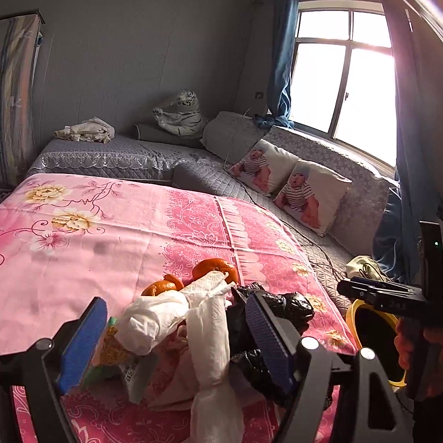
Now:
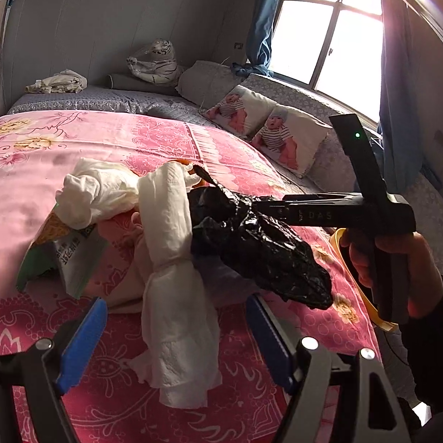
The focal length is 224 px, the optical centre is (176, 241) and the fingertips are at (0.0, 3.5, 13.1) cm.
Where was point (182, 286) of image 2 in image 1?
[221, 403]
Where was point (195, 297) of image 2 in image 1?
[230, 409]
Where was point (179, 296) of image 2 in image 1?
[218, 410]
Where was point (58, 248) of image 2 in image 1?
[123, 370]
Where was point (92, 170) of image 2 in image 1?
[151, 311]
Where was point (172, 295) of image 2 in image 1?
[213, 410]
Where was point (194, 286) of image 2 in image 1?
[229, 402]
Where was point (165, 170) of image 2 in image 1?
[210, 306]
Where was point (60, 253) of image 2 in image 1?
[125, 374]
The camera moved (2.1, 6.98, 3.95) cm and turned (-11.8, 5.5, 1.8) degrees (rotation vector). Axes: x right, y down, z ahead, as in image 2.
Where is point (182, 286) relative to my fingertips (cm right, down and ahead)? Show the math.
Match in image 1: (221, 403)
Lens distortion: too large to triangulate
Depth by eye ≈ 12.6 cm
Right of the camera = (x − centre x) × depth ÷ focal length = (182 − 176) × 12.6 ÷ 224 = 0.3 cm
Down from the camera = (y − centre y) × depth ÷ focal length = (286 − 241) × 12.6 ÷ 224 = 2.5 cm
From the fingertips = (right, down, depth) − fingertips = (0.3, 2.5, 12.6) − (0.0, 3.5, 13.1) = (0.3, -1.0, -0.5) cm
Between the fingers? yes
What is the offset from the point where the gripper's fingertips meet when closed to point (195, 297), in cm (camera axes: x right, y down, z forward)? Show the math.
Match in image 1: (230, 409)
Lens distortion: too large to triangulate
Depth by eye ≈ 12.6 cm
Right of the camera = (x − centre x) × depth ÷ focal length = (195 − 176) × 12.6 ÷ 224 = 1.1 cm
Down from the camera = (y − centre y) × depth ÷ focal length = (297 − 241) × 12.6 ÷ 224 = 3.1 cm
From the fingertips = (right, down, depth) − fingertips = (1.1, 3.1, 12.6) − (0.0, 3.5, 13.1) = (1.1, -0.4, -0.5) cm
Between the fingers? yes
